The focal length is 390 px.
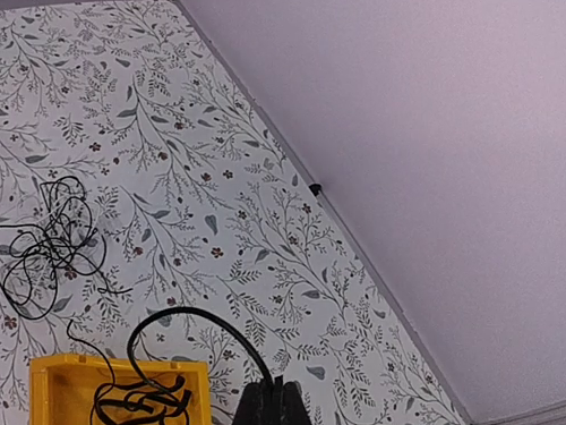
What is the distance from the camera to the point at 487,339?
55.5cm

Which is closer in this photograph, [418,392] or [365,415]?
[365,415]

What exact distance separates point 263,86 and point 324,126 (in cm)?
16.5

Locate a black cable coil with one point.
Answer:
(135,418)

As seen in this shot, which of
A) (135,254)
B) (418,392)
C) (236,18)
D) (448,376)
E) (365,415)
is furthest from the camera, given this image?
(236,18)

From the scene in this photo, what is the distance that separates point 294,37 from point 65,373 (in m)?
0.626

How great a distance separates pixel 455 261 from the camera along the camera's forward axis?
0.564m

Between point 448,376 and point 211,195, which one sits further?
point 448,376

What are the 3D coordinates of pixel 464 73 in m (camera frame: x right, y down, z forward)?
(0.252, -0.189, 0.469)

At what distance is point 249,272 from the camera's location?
536mm

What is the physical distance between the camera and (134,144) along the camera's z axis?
1.795 feet

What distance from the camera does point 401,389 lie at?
55.6 centimetres

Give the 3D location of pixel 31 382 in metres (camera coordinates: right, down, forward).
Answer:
(-0.244, 0.170, 0.298)

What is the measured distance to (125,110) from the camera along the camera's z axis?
1.876 feet

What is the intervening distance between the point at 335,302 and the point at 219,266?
0.192 m

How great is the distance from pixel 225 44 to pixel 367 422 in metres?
0.762

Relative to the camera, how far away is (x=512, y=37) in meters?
0.405

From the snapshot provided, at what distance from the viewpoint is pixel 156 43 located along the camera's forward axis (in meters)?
0.693
